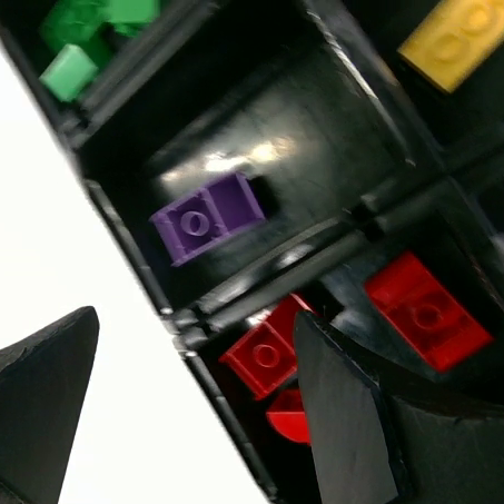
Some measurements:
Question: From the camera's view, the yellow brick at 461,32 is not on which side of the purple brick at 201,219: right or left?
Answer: left

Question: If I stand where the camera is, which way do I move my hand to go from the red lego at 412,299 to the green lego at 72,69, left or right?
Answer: left

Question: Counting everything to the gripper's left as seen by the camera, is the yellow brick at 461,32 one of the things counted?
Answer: no

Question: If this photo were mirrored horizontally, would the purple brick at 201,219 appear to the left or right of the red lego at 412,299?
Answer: right

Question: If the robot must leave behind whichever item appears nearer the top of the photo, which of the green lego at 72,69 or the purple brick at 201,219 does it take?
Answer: the purple brick

